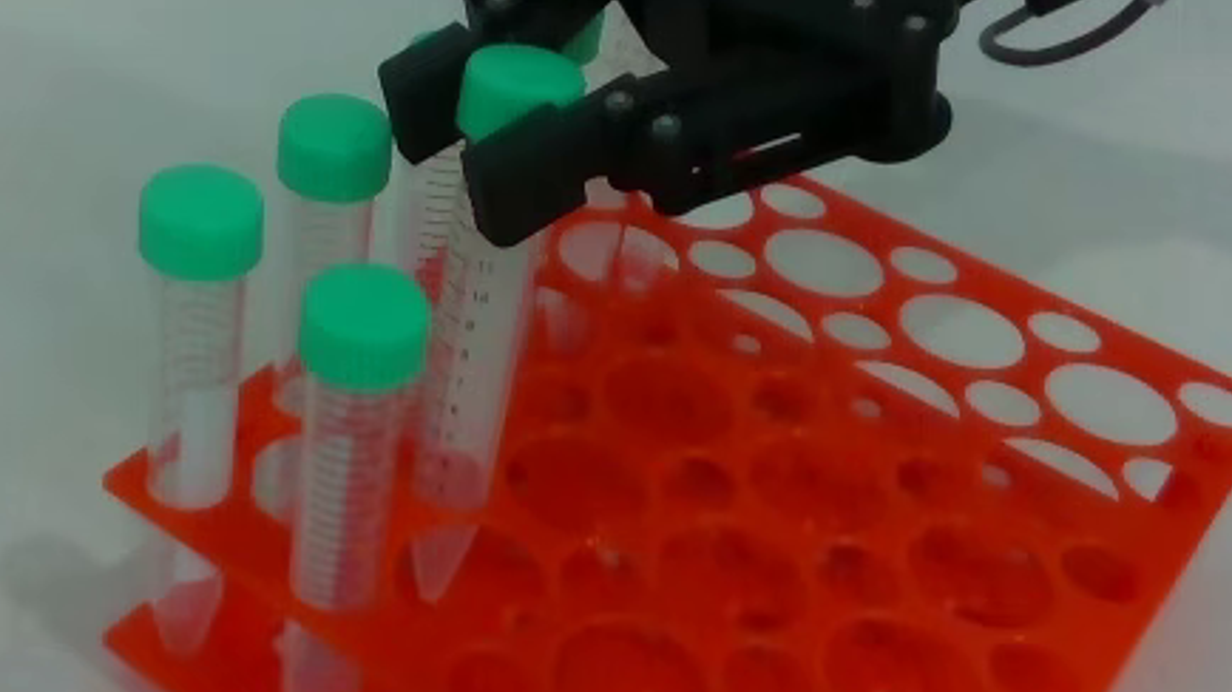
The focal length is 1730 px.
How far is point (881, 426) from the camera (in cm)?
38.3
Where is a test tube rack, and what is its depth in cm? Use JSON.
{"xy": [838, 528], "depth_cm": 35.7}
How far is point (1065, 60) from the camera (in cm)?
61.4
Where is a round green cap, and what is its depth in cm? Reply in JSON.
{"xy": [200, 211], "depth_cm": 27.2}
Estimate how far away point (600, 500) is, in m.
0.348
